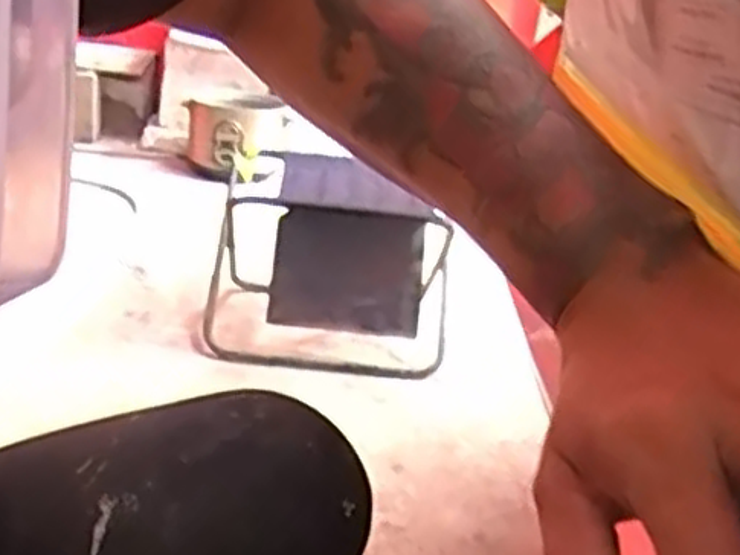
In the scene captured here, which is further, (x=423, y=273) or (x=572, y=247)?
(x=423, y=273)

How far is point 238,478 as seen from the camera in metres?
0.479

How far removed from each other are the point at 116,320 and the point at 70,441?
1.089 m

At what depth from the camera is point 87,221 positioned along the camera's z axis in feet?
6.469

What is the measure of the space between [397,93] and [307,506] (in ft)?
0.768

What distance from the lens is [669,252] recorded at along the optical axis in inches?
11.84

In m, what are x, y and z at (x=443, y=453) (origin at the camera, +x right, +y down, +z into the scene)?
(0.102, 0.245, 1.345)

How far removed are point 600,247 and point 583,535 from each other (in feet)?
0.303

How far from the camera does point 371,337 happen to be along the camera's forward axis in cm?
155.8

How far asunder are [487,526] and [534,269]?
924mm

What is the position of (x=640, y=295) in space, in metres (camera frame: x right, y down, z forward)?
(0.080, 0.005, 0.289)

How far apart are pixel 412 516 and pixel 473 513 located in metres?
0.085

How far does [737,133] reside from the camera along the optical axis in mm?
338

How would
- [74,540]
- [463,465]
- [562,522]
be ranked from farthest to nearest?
[463,465] > [74,540] > [562,522]

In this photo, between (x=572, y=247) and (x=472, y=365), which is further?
(x=472, y=365)

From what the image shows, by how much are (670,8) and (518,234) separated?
0.119 meters

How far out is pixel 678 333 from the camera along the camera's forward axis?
0.866ft

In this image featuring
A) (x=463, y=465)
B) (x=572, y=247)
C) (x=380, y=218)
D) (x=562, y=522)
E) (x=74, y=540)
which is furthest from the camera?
(x=380, y=218)

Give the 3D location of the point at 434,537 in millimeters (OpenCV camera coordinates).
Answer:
(76, 308, 1147)

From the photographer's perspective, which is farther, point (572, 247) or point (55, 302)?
point (55, 302)

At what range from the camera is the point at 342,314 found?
60.05 inches

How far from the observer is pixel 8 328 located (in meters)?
1.513

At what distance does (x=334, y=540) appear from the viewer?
18.83 inches
